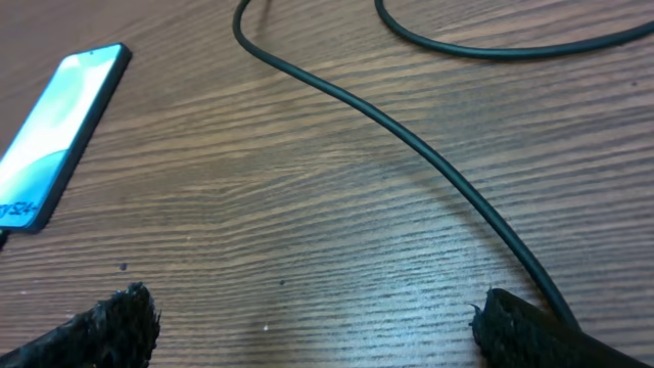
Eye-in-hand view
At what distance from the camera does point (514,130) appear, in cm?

13.7 centimeters.

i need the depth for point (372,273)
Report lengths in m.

0.130 meters.

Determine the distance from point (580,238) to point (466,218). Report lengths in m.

0.037 meters.

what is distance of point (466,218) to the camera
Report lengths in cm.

12.8 centimeters.

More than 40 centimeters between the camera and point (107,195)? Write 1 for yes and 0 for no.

0

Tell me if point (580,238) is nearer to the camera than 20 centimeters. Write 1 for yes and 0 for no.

1

